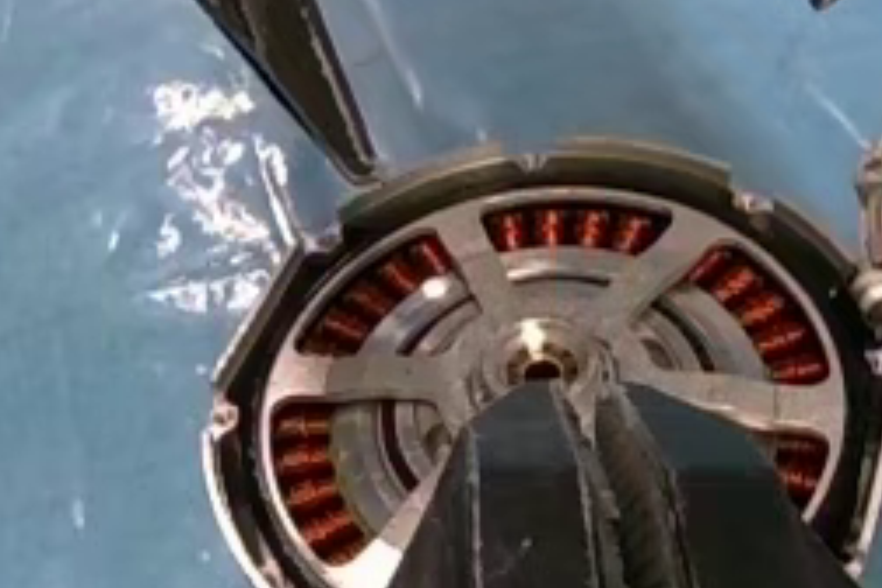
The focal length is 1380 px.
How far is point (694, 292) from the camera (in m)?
0.192
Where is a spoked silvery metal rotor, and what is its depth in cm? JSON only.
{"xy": [474, 278], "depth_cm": 19.7}
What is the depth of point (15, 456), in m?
0.223
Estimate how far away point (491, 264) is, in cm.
19.8
